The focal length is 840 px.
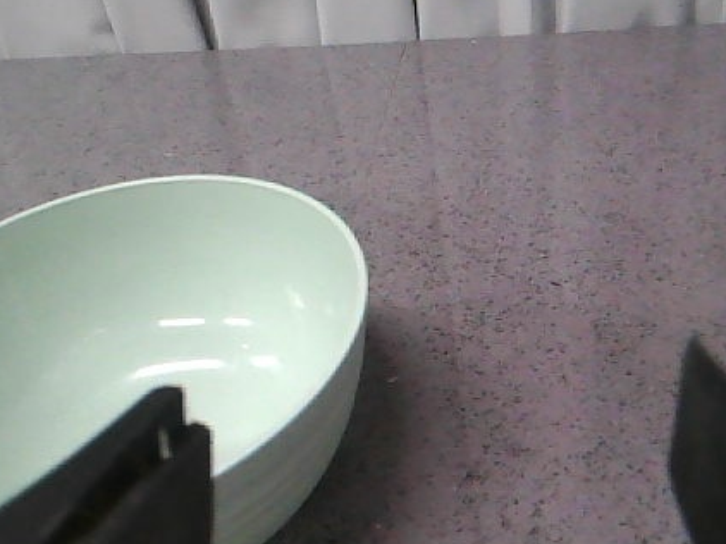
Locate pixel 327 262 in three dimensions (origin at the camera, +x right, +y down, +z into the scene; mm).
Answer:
(-15, -4, 368)

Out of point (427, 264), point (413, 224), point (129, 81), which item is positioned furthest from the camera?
point (129, 81)

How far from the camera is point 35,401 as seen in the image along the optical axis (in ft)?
1.319

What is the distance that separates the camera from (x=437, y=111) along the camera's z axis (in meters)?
0.649

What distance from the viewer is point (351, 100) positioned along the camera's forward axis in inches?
26.81

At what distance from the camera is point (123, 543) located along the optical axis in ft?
0.307

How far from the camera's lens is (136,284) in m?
0.420

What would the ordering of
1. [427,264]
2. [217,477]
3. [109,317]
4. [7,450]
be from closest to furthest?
[217,477], [7,450], [109,317], [427,264]

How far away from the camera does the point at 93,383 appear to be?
41.5 cm

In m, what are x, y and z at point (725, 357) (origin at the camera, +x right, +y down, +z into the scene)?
(0.174, 0.041, 0.402)

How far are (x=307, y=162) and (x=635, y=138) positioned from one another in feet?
0.764

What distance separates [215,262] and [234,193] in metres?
0.040

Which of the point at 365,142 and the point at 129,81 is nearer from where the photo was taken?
the point at 365,142

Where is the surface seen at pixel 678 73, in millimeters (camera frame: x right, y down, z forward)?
(250, -157, 650)

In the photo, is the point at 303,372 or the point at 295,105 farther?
the point at 295,105

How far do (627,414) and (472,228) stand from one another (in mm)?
169

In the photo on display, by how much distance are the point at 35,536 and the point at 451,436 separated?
12.46 inches

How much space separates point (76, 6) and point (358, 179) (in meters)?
0.392

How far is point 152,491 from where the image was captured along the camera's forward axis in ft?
0.329

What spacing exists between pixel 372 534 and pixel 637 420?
127 millimetres

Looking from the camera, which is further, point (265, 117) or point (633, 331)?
point (265, 117)

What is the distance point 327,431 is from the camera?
0.302 m

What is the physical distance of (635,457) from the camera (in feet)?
1.192
